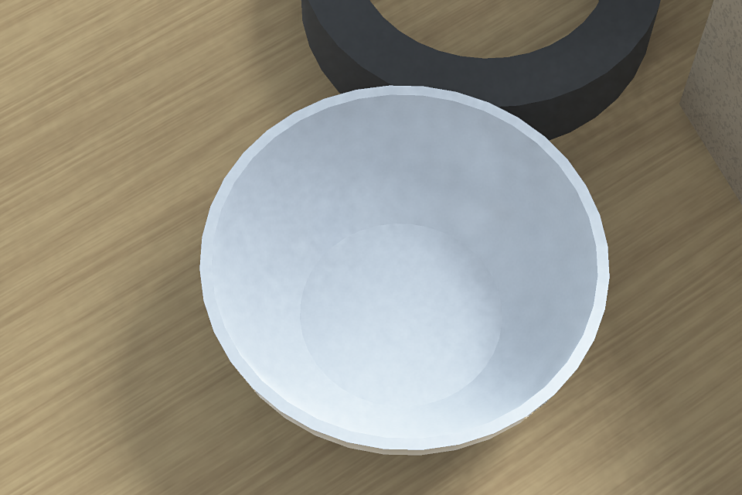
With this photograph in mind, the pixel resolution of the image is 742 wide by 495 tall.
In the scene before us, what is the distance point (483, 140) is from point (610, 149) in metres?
0.05

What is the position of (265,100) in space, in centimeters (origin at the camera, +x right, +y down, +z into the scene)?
(-3.2, -4.4, 48.8)

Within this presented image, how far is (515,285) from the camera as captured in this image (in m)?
0.45

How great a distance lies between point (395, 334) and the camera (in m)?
0.45

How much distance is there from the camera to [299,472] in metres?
0.43

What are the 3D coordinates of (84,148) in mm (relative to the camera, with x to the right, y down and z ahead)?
(-84, -29, 479)

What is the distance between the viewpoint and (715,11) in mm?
444

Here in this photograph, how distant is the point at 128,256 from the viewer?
463 mm

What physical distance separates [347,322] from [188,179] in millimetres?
67

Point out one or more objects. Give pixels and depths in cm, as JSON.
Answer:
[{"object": "bowl", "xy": [404, 269], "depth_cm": 45.7}]

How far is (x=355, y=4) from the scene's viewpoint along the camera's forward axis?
47.5cm

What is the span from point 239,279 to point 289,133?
0.04 m

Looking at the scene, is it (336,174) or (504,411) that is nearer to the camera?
(504,411)

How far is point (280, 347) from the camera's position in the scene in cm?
43.9

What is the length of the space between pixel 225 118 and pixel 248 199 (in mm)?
52

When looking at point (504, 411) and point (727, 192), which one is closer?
point (504, 411)

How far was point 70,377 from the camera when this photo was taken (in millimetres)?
445
